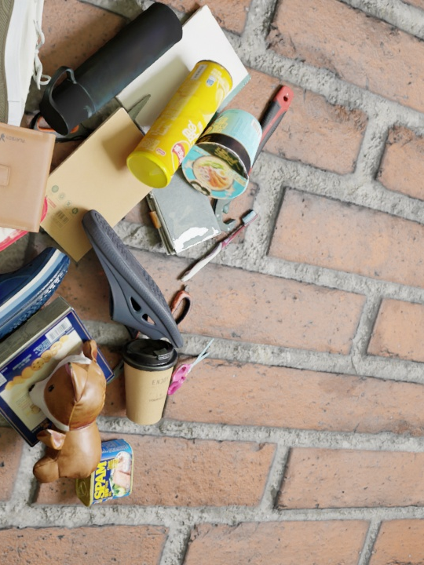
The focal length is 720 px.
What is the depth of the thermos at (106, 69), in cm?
103.9
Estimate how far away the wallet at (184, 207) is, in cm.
118.5
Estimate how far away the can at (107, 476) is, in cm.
123.0
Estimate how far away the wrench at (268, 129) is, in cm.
124.3
